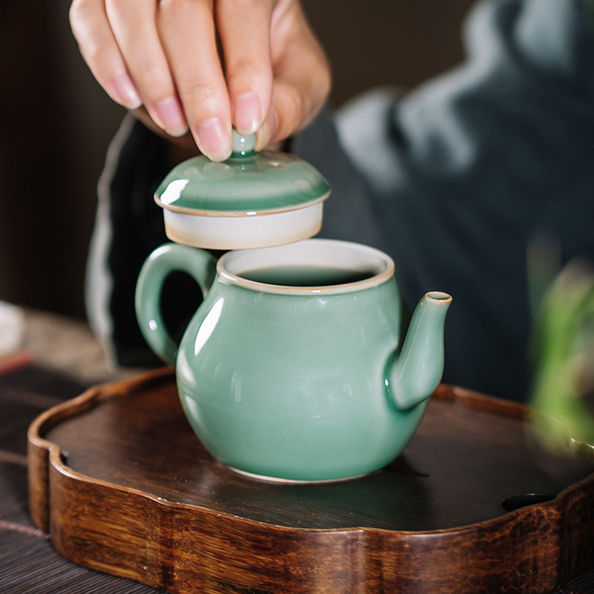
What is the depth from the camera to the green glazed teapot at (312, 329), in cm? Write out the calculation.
Edges: (159, 187), (415, 432)
Real size parallel to the image plane ≈ 12.7 cm
Size in the image = √((415 − 159)² + (432 − 187)²) = 354 px
Focal length ≈ 1980 px
Depth = focal length × real size ÷ size in the image = 1980 × 12.7 ÷ 354 = 71.0 cm
